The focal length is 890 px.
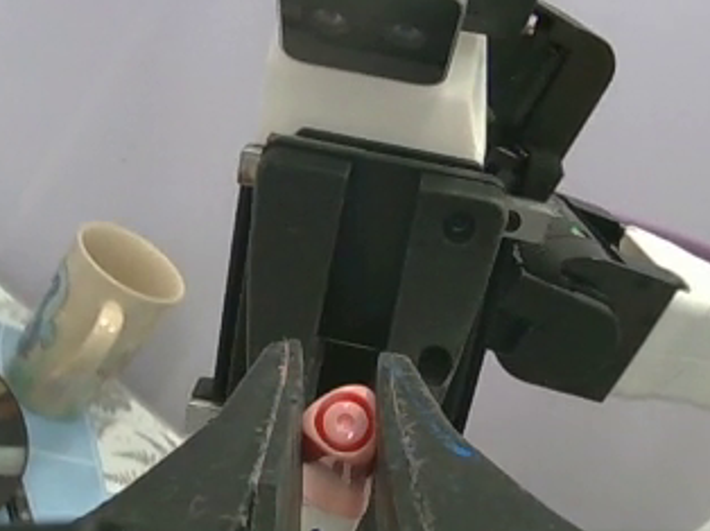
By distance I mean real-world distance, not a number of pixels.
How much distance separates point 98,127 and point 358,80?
0.635m

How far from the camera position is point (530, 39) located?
272mm

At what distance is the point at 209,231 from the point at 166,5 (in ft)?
0.657

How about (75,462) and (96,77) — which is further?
(96,77)

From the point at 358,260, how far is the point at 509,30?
0.066 meters

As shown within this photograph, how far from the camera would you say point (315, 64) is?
21.7 centimetres

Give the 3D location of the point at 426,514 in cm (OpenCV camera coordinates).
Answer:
(0.7, 2.3, 8.2)

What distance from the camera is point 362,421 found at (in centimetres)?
12.8

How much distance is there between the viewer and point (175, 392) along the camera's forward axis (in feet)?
2.726

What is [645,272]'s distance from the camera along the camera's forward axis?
1.059 ft

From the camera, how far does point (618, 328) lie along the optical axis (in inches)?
12.38

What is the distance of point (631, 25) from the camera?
675 millimetres

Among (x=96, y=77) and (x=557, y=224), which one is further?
(x=96, y=77)

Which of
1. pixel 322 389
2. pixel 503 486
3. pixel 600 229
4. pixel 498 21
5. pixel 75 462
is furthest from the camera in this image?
pixel 75 462

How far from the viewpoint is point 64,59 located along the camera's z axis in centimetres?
80.1

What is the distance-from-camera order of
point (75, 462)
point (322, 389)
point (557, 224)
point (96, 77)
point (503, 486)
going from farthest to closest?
point (96, 77), point (75, 462), point (557, 224), point (322, 389), point (503, 486)

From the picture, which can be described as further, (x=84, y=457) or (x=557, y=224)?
(x=84, y=457)

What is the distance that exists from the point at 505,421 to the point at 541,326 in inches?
18.97

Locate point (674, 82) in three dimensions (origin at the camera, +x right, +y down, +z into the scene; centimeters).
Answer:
(24.4, -14.0, 67.7)

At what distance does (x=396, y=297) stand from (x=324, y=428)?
89 mm

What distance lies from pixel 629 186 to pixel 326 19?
1.796ft

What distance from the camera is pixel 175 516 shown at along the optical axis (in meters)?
0.080

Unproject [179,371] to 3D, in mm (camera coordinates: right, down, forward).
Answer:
(-163, 99, 827)
